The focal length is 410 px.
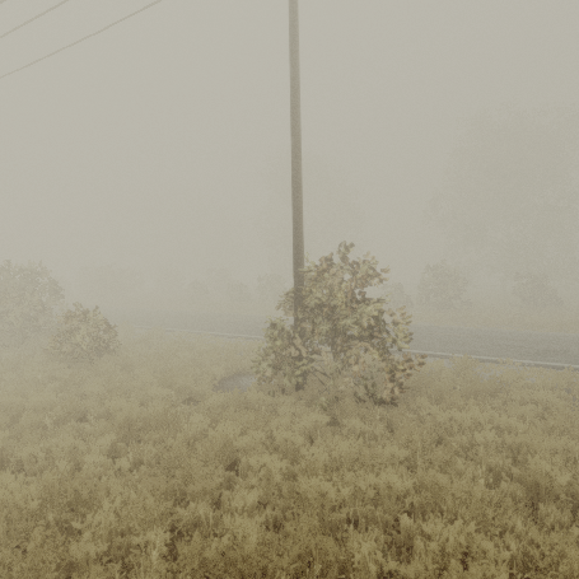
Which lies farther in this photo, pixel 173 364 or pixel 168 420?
pixel 173 364

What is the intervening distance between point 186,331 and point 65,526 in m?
14.9

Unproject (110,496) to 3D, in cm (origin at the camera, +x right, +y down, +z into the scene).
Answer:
(-228, 263, 519)

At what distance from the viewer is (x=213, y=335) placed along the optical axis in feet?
61.5

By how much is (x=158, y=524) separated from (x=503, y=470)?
509cm

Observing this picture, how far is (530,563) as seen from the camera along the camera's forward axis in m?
4.15

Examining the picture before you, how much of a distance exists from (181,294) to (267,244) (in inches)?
593

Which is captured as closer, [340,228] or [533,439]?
[533,439]

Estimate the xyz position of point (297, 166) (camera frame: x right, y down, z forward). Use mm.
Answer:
(173, -2877, 9438)

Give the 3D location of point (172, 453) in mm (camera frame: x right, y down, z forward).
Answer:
(-1840, 2573, 6417)

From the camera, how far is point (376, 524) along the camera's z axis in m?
5.25

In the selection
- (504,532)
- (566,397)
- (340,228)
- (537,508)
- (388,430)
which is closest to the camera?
(504,532)

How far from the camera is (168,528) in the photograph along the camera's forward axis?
4906 millimetres

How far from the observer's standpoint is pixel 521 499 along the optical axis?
18.2 ft

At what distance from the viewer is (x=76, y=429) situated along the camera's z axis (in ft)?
25.0

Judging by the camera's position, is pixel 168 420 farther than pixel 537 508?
Yes

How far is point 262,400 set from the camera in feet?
30.5

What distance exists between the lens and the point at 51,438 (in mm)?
7239

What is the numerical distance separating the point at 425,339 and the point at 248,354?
723 cm

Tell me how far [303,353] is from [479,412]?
3.73 meters

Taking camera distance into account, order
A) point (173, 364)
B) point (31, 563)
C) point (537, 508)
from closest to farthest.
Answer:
point (31, 563)
point (537, 508)
point (173, 364)
